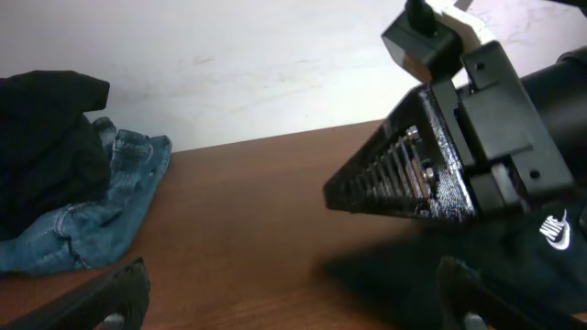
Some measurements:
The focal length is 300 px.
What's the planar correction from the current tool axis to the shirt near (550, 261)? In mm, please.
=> right by 255 / down by 142
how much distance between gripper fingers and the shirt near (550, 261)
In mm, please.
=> 329
